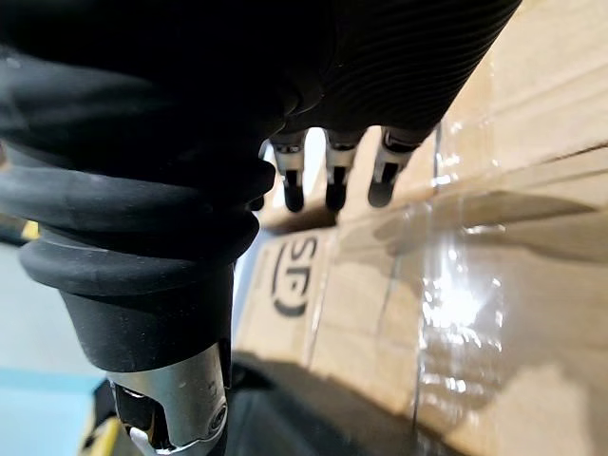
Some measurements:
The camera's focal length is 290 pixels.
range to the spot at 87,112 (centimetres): 4.4
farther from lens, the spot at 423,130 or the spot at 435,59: spot at 423,130
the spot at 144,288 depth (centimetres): 5.9
